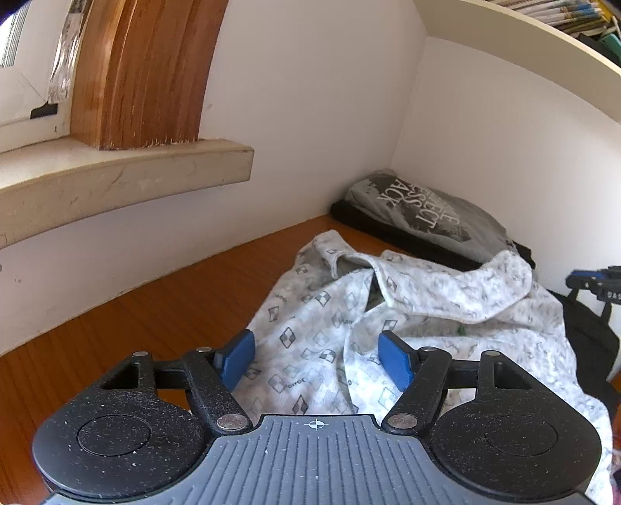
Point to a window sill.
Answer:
(117, 175)

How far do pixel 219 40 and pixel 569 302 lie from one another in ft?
2.900

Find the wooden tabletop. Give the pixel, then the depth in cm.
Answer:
(155, 323), 18.2 cm

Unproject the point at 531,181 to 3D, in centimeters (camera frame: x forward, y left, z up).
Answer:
(54.9, -51.3, 20.6)

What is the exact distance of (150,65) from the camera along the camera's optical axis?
12.5 cm

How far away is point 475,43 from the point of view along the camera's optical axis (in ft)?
1.498

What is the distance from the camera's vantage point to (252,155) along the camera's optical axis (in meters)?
0.212

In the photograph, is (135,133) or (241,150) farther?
(241,150)

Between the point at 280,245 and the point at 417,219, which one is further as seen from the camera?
the point at 417,219

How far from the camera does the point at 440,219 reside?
467 mm

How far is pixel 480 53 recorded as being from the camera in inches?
19.16

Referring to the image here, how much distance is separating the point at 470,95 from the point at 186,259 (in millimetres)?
697

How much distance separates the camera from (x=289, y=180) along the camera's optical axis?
34.1 cm

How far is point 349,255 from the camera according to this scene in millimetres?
207

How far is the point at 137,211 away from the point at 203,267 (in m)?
0.090

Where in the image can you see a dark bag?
(590, 338)

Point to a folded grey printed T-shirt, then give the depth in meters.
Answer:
(427, 218), 0.468 meters

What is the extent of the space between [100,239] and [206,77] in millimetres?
133

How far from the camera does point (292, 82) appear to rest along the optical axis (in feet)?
0.859

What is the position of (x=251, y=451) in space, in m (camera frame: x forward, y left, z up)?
(0.052, 0.014, -0.039)
